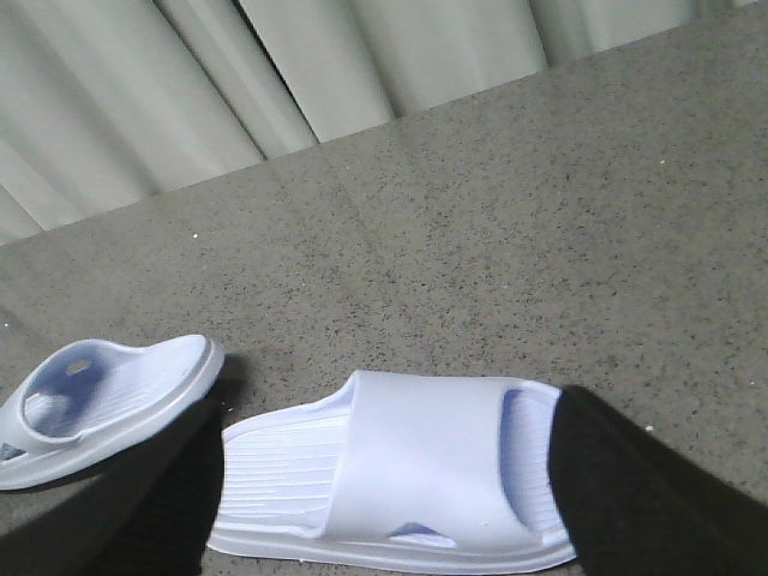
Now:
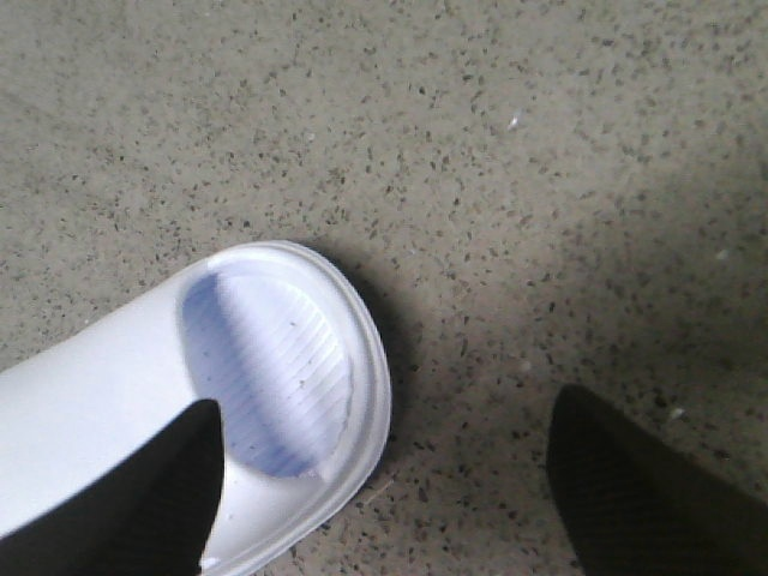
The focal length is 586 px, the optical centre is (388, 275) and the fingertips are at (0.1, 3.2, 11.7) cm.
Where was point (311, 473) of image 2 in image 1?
[537, 534]
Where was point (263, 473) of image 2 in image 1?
[515, 513]
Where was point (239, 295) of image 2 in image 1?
[529, 410]
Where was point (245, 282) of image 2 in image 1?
[535, 405]
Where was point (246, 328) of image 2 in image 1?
[525, 428]
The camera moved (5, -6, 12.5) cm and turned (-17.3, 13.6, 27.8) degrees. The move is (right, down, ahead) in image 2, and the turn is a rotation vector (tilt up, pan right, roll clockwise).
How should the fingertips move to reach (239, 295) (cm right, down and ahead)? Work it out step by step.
Match in image 1: (529, 410)
Lens distortion: small
Corrected for the turn = (529, 410) rotated by (17.3, -13.6, -27.8) degrees = (394, 190)
Shift in x = 394 - 239 = 155 px
Pixels from centre = 394 - 388 = 6 px
Depth = (focal length · move right - pixels from centre · move ahead) / shift = (586 · 5 - 6 · 12.5) / 155 = (2930 - 75) / 155 = 2855 / 155 = 18.4 cm
Right of the camera = (x - centre x) · depth / focal length = (239 - 388) · 18.4 / 586 = -4.7 cm
Down from the camera = (y - centre y) · depth / focal length = (295 - 275) · 18.4 / 586 = 0.6 cm
From the fingertips = (right, down, depth) - fingertips = (-4.7, 0.6, 18.4) - (0.1, 3.2, 11.7) = (-4.8, -2.6, 6.7) cm
Between the fingers? no
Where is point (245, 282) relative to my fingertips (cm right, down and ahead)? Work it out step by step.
Match in image 1: (535, 405)
Lens distortion: small
Corrected for the turn = (535, 405) rotated by (17.3, -13.6, -27.8) degrees = (397, 183)
Shift in x = 397 - 245 = 152 px
Pixels from centre = 397 - 388 = 9 px
Depth = (focal length · move right - pixels from centre · move ahead) / shift = (586 · 5 - 9 · 12.5) / 152 = (2930 - 112.5) / 152 = 2817.5 / 152 = 18.5 cm
Right of the camera = (x - centre x) · depth / focal length = (245 - 388) · 18.5 / 586 = -4.5 cm
Down from the camera = (y - centre y) · depth / focal length = (282 - 275) · 18.5 / 586 = 0.2 cm
From the fingertips = (right, down, depth) - fingertips = (-4.5, 0.2, 18.5) - (0.1, 3.2, 11.7) = (-4.6, -3.0, 6.8) cm
Between the fingers? no
